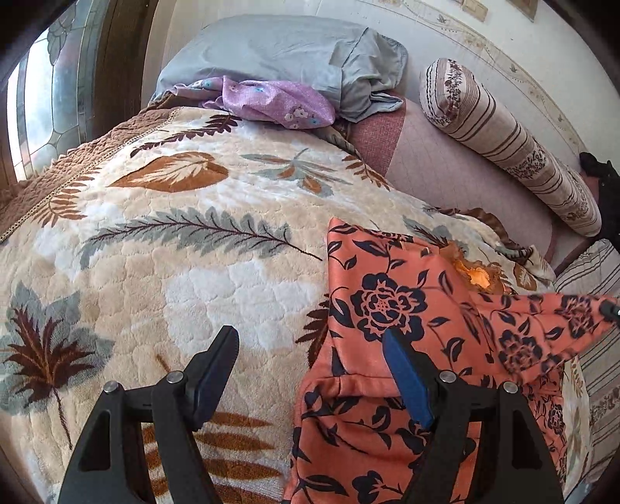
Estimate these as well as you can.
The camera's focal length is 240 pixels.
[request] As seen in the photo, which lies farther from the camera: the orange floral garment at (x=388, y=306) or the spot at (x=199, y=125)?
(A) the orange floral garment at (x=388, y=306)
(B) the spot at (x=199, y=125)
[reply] B
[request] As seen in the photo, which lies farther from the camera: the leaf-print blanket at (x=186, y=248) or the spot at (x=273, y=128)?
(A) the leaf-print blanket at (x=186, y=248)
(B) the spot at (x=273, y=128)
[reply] B
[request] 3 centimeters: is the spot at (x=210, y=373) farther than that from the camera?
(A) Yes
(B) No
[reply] A
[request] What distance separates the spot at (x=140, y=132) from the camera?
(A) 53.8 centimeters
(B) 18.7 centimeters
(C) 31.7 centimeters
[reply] C
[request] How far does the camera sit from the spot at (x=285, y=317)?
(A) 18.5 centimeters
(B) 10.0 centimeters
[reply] A
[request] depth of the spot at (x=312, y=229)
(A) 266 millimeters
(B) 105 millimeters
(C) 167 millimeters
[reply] A
